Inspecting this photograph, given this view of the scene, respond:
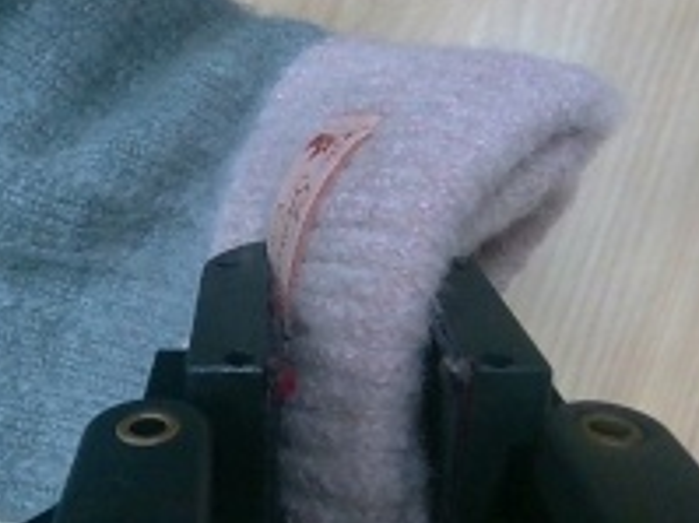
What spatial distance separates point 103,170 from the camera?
4.55 inches

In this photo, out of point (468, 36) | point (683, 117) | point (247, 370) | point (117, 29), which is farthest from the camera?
point (468, 36)

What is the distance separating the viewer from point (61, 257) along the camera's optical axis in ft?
0.363

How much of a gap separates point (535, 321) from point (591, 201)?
4.4cm

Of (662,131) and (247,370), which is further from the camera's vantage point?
(662,131)

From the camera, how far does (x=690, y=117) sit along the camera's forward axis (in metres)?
0.259

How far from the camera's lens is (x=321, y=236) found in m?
0.096

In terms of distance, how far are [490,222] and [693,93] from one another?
0.619 feet

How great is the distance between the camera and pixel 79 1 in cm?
11.0

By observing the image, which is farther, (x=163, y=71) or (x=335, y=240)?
(x=163, y=71)

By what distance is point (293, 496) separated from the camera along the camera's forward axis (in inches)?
3.47

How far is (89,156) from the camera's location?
0.115 metres

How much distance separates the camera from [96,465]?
0.061 meters

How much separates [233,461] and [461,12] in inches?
10.47

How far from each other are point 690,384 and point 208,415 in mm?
192

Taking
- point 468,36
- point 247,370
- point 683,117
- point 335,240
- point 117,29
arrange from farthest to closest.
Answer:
1. point 468,36
2. point 683,117
3. point 117,29
4. point 335,240
5. point 247,370

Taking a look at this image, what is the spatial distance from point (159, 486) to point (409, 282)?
0.135 ft

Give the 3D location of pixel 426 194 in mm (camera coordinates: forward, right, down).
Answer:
(96, 9, -8)

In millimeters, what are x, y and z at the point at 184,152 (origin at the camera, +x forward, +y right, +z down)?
(126, -28, -18)

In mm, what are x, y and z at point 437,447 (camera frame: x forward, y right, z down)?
(85, 9, 20)

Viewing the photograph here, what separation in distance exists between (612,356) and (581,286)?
0.025 meters

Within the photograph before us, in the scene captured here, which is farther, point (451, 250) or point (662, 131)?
point (662, 131)

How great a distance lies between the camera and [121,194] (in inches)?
4.63
